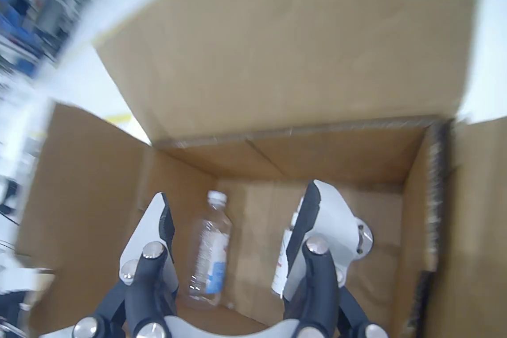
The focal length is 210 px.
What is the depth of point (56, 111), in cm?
18.5
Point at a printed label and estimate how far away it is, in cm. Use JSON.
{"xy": [219, 240], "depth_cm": 32.7}
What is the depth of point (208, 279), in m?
0.319
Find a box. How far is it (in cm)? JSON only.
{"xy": [259, 84], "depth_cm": 16.3}
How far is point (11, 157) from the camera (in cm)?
136.4
